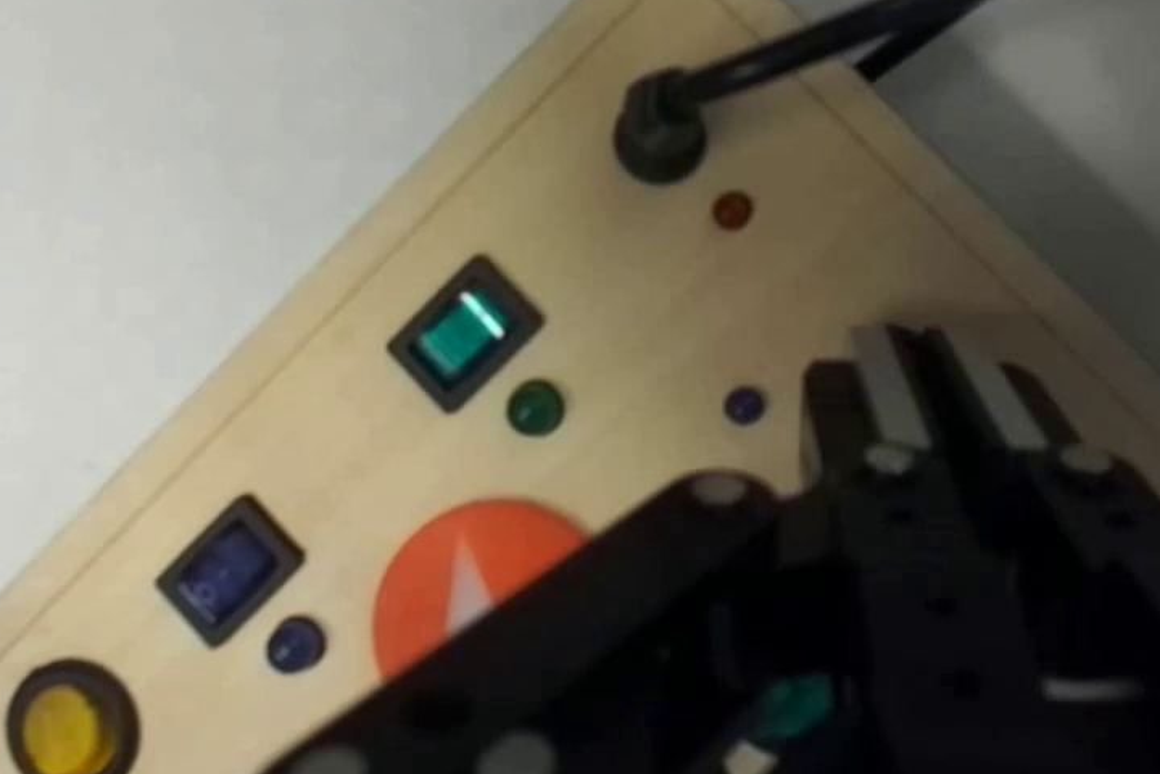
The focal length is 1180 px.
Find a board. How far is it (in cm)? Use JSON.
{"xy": [691, 310], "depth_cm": 17.6}
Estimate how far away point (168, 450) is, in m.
0.188
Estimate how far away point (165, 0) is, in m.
0.216
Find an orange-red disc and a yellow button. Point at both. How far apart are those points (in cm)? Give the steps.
Orange-red disc: at (484, 547), depth ≈ 18.1 cm
Yellow button: at (70, 732), depth ≈ 19.1 cm
Difference in the image plane ≈ 7.6 cm
Depth difference = 19.1 - 18.1 = 1.0 cm
Straight-line distance = √(difference in the image plane² + depth difference²) = √(7.6² + 1.0²) = 7.7 cm
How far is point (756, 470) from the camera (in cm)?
17.7
